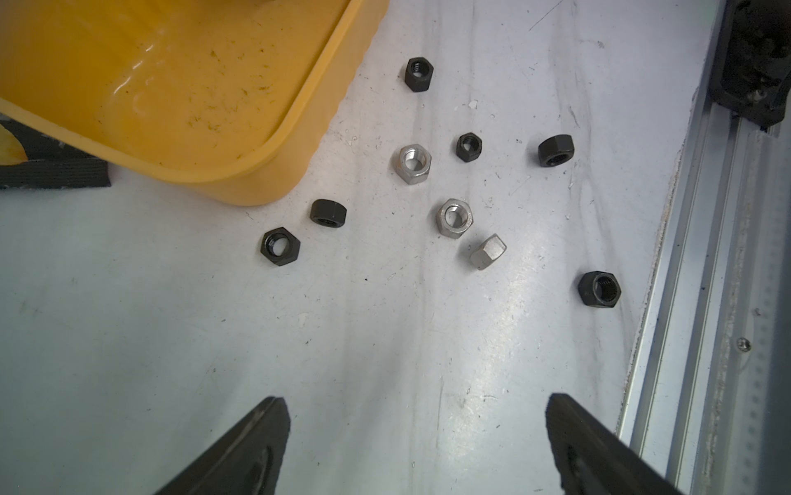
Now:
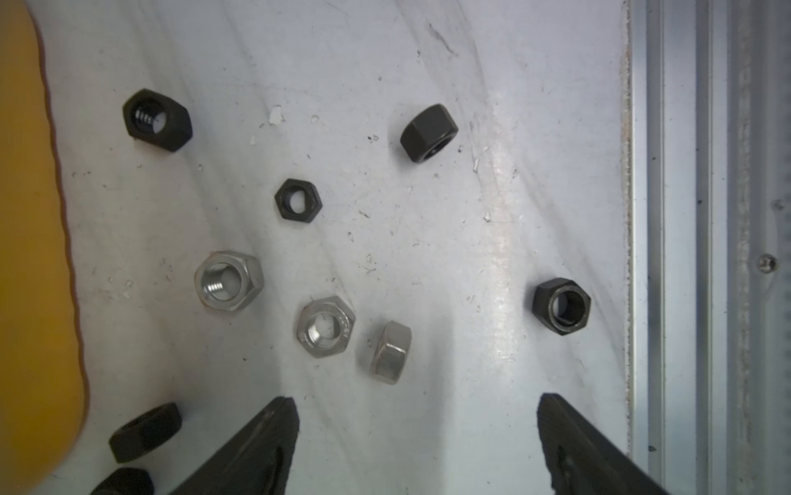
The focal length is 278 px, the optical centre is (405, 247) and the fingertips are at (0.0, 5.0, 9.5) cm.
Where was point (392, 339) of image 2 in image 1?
[488, 247]
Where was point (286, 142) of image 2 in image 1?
[472, 118]
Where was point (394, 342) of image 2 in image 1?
[489, 249]
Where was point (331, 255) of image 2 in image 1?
[470, 186]
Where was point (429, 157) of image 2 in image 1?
[546, 166]
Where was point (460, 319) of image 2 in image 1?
[530, 266]
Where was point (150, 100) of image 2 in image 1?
[423, 63]
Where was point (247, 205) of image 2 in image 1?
[437, 136]
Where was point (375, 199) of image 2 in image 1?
[507, 171]
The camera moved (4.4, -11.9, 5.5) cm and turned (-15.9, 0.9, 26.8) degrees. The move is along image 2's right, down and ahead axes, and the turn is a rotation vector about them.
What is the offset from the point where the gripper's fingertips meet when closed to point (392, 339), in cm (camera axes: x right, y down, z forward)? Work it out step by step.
In image 1: (488, 247)
Lens distortion: small
Without the rotation = (488, 247) rotated by (15.9, -0.9, -26.8) degrees = (460, 131)
Shift in y = 131 - 339 = -208 px
Pixels from centre = 131 - 247 = -116 px
Depth = (focal length * move down - pixels from centre * move ahead) / shift = (278 * (-11.9) - (-116) * 5.5) / (-208) = (-3308.2 - (-638)) / (-208) = -2670.2 / (-208) = 12.8 cm
Right of the camera ≈ -0.6 cm
Down from the camera ≈ 4.0 cm
Offset = (right, down, depth) - fingertips = (-0.6, 4.0, 12.8) - (0.0, 5.0, 9.5) = (-0.6, -1.0, 3.3) cm
Between the fingers? no
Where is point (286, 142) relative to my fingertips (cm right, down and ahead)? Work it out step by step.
In image 1: (472, 118)
Lens distortion: small
Without the rotation = (472, 118) rotated by (15.9, -0.9, -26.8) degrees = (382, -10)
Shift in y = -10 - 142 = -152 px
Pixels from centre = -10 - 247 = -257 px
Depth = (focal length * move down - pixels from centre * move ahead) / shift = (278 * (-11.9) - (-257) * 5.5) / (-152) = (-3308.2 - (-1413.5)) / (-152) = -1894.7 / (-152) = 12.5 cm
Right of the camera ≈ -5.4 cm
Down from the camera ≈ -4.5 cm
Offset = (right, down, depth) - fingertips = (-5.4, -4.5, 12.5) - (0.0, 5.0, 9.5) = (-5.4, -9.5, 3.0) cm
Between the fingers? no
